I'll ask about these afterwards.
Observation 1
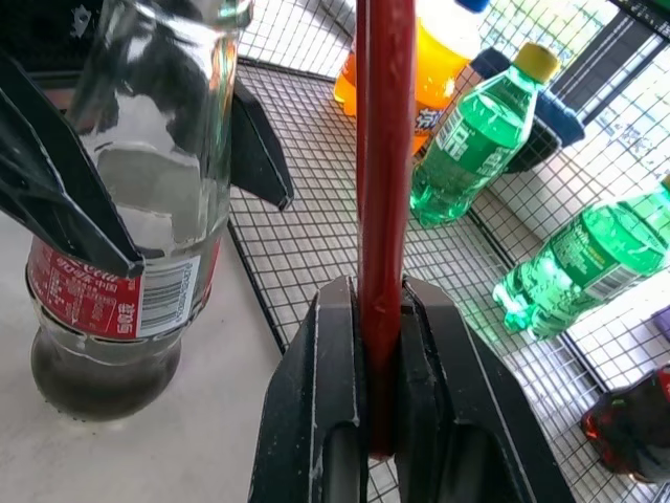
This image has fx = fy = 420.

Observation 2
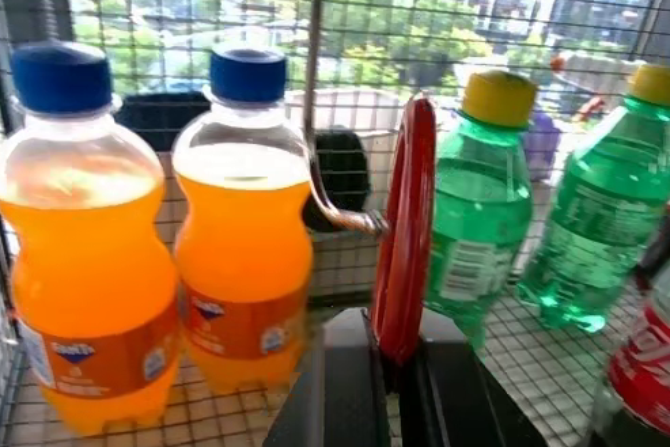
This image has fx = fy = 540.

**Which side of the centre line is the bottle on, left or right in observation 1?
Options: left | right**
right

